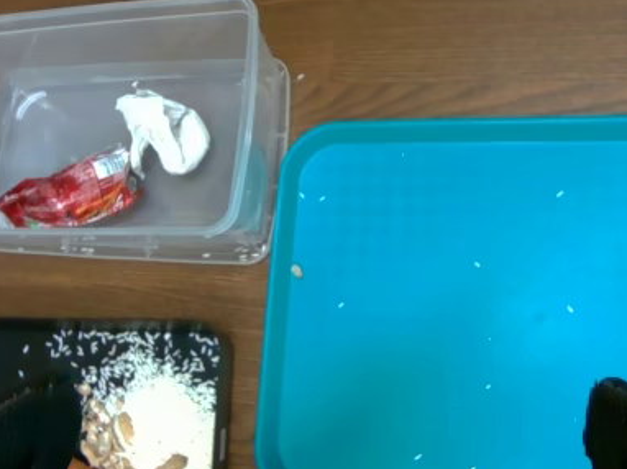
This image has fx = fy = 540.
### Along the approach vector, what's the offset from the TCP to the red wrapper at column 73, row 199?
about 35.7 centimeters

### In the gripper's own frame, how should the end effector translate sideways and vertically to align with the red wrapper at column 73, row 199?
23.3 centimeters left, 12.6 centimeters down

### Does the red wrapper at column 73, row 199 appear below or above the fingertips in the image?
above

